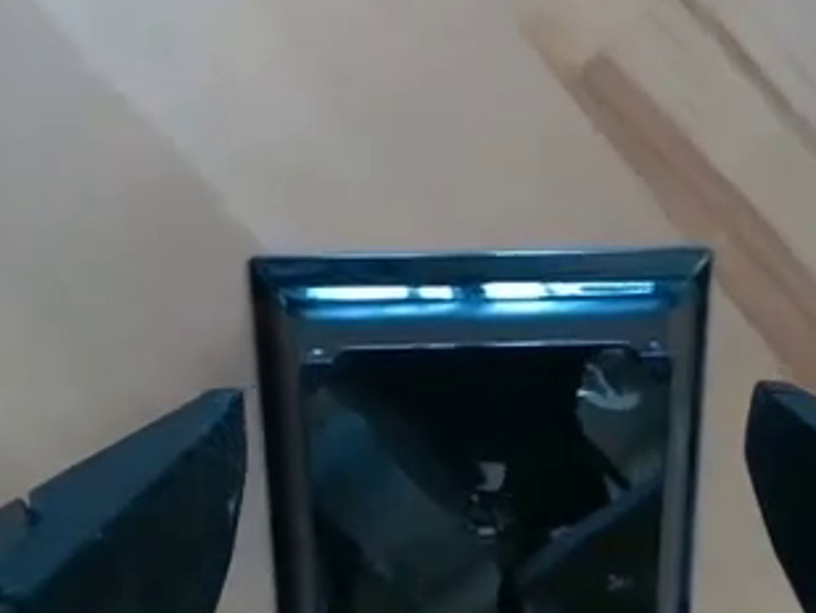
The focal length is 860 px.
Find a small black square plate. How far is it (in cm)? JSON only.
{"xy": [479, 376], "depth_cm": 11.1}
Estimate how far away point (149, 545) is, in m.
0.07
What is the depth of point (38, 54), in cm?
11.3
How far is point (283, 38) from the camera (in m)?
0.11
